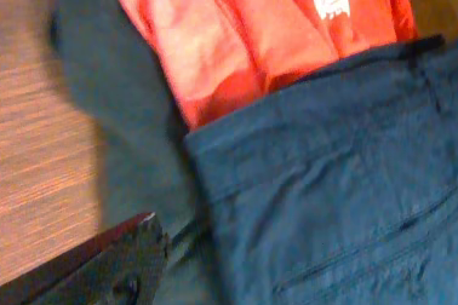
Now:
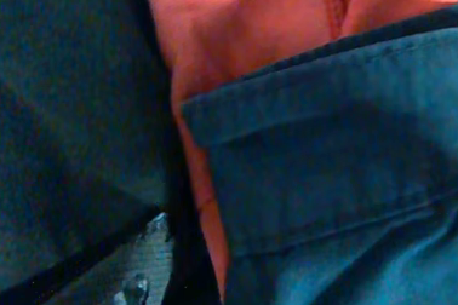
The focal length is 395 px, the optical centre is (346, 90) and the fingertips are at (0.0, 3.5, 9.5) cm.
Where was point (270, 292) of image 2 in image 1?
[234, 215]
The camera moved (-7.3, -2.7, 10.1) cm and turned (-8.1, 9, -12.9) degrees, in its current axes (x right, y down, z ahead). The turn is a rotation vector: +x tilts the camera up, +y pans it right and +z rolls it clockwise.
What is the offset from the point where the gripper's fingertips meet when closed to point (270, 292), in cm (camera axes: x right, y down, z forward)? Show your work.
Match in image 1: (234, 215)
Lens distortion: small
Corrected for the turn = (234, 215) rotated by (8.1, -9, 12.9) degrees = (148, 126)
Shift in y = 126 - 292 = -166 px
Pixels from centre = 126 - 90 = 36 px
Depth = (focal length * move down - pixels from centre * move ahead) / shift = (395 * (-2.7) - 36 * 10.1) / (-166) = (-1066.5 - 363.6) / (-166) = -1430.1 / (-166) = 8.6 cm
Right of the camera = (x - centre x) * depth / focal length = (270 - 346) * 8.6 / 395 = -1.7 cm
Down from the camera = (y - centre y) * depth / focal length = (292 - 90) * 8.6 / 395 = 4.4 cm
Offset = (right, down, depth) - fingertips = (-1.7, 4.4, 8.6) - (0.0, 3.5, 9.5) = (-1.7, 0.9, -0.9) cm
If I closed now, would that point be between the fingertips? yes
